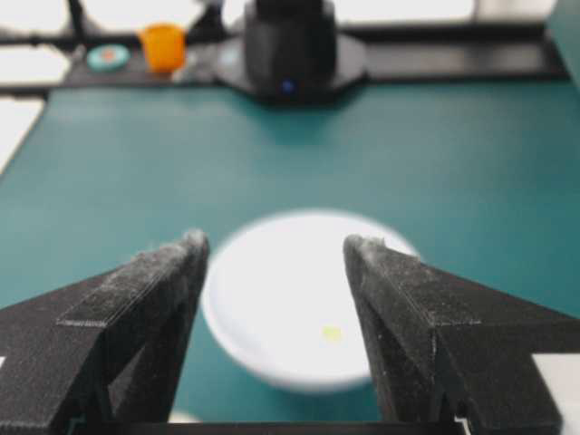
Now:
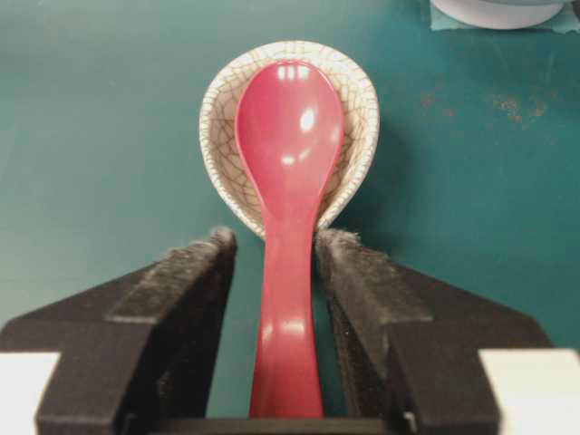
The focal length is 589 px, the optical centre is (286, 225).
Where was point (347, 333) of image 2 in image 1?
on the gripper
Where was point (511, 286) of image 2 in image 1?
out of view
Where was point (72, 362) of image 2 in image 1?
on the gripper
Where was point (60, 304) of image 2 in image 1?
on the gripper
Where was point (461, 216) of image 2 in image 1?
out of view
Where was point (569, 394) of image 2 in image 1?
out of view
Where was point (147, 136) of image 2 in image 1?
out of view
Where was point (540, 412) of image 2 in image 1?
on the gripper
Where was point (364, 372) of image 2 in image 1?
on the gripper
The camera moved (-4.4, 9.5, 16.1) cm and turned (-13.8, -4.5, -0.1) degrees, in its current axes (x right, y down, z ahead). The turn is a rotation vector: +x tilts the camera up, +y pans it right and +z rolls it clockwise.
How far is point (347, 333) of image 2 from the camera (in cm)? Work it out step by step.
In image 1: it moves with the camera, so can't triangulate
Depth by eye ≈ 12.7 cm
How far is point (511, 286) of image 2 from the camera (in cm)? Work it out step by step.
In image 1: out of view, so can't triangulate
Depth by eye ≈ 19.1 cm
